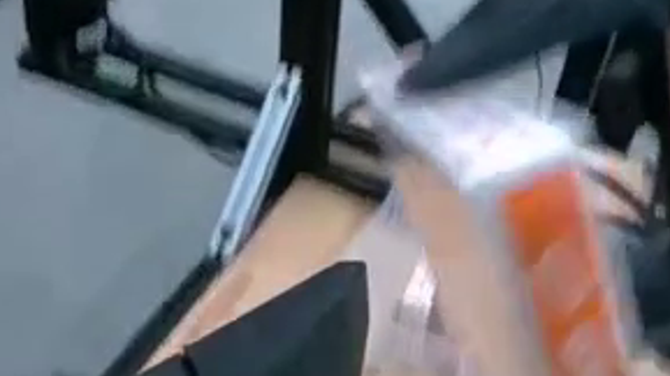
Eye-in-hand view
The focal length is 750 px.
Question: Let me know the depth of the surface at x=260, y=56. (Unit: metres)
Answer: The surface at x=260, y=56 sits about 2.35 m away.

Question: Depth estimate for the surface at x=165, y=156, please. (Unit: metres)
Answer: 1.99 m.

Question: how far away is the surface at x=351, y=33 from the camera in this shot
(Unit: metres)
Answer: That's 0.70 m.

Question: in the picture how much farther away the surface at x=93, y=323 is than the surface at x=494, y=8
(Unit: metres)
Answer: Looks like 1.46 m.

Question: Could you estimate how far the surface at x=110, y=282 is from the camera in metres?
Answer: The surface at x=110, y=282 sits about 1.69 m away.

